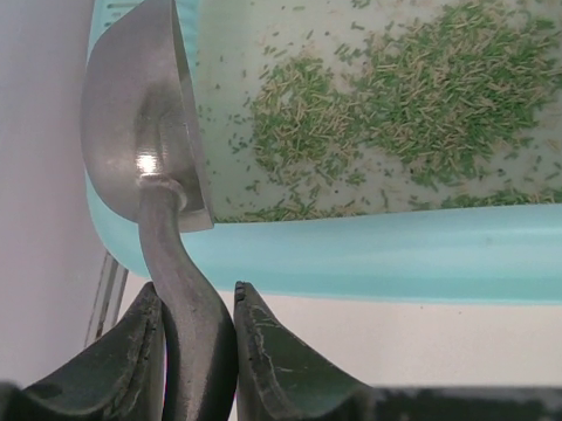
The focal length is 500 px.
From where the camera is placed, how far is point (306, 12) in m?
0.446

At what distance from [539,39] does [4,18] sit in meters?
0.383

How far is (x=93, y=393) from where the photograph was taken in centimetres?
6.7

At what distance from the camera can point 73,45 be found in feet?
1.363

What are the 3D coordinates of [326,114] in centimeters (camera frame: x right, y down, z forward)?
(3.5, -7.8, 42.4)

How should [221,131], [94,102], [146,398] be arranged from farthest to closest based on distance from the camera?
1. [221,131]
2. [94,102]
3. [146,398]

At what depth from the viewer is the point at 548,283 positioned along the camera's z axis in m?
0.255

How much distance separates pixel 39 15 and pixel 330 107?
244mm

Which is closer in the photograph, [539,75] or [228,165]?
[539,75]

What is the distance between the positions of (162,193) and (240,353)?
7.9 centimetres

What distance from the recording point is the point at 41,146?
405 millimetres

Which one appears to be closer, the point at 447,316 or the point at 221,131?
the point at 447,316

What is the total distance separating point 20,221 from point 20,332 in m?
0.105

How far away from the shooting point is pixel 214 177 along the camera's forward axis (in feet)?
1.471

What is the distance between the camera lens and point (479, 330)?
0.367 meters

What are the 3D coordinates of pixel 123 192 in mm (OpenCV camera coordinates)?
(-53, -6, 164)

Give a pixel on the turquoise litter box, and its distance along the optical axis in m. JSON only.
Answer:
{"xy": [458, 254], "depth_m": 0.243}

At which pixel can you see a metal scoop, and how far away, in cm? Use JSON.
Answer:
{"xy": [136, 114], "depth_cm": 15.6}

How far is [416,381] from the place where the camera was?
374 mm
